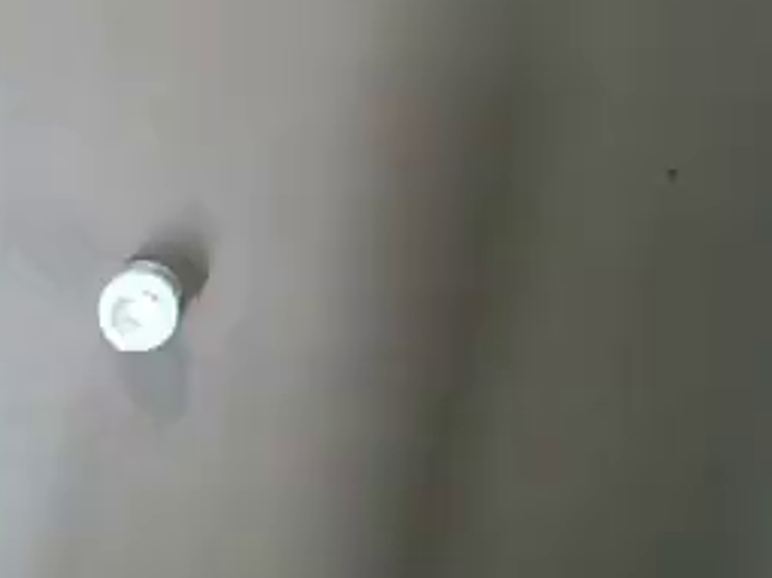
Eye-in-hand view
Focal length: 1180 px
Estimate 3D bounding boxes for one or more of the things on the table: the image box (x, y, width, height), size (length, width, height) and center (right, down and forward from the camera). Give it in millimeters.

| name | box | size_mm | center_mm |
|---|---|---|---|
| white cylinder | [97, 260, 85, 94] | [34, 31, 51] | [-104, 5, 505] |

